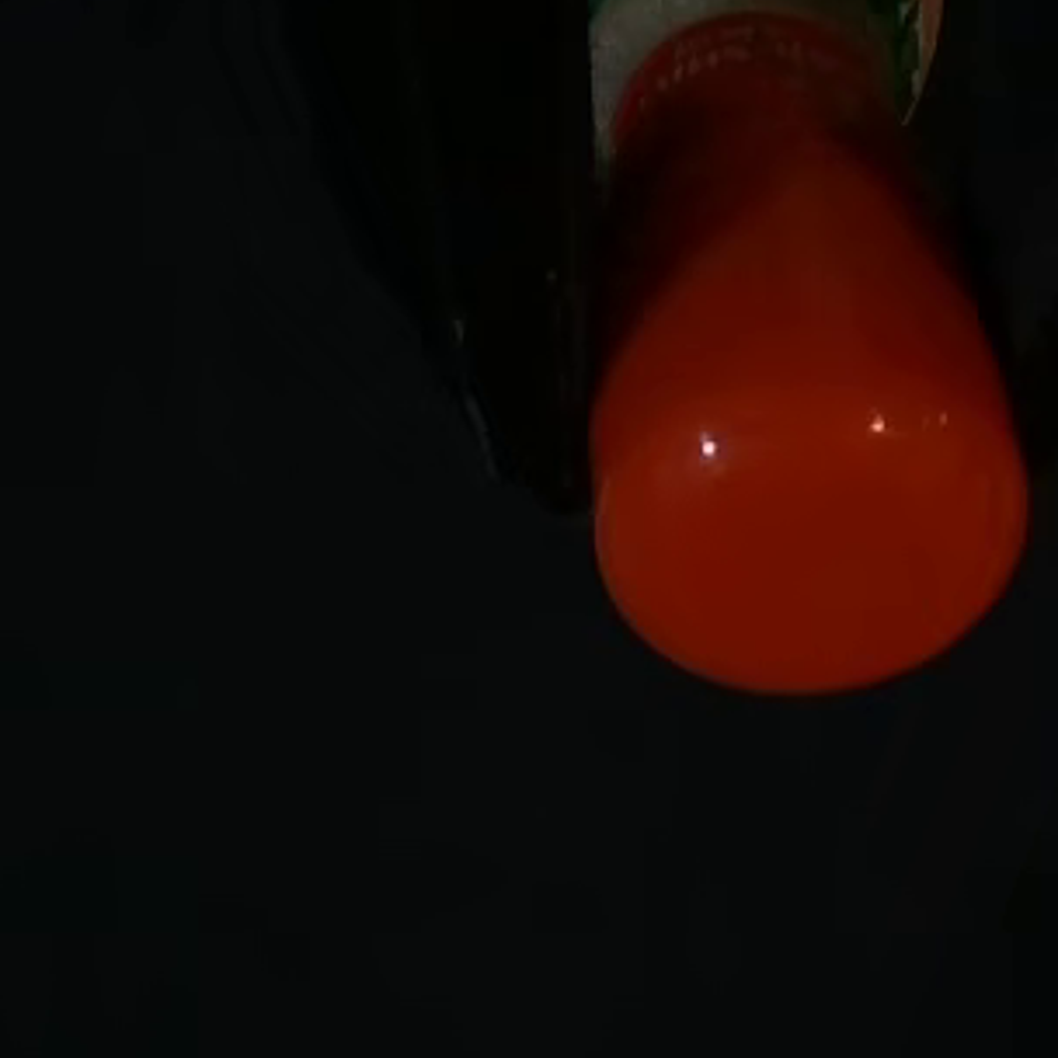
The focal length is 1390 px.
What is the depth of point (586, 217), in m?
0.072
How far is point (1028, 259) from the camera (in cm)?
7.4
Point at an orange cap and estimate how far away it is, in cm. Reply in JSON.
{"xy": [802, 436], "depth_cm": 7.3}
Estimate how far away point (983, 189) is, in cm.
7.5
